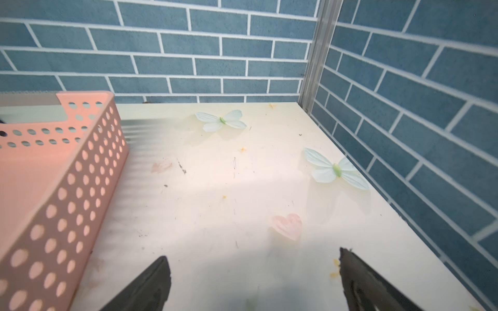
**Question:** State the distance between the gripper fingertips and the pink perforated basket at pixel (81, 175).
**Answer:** 17.3 cm.

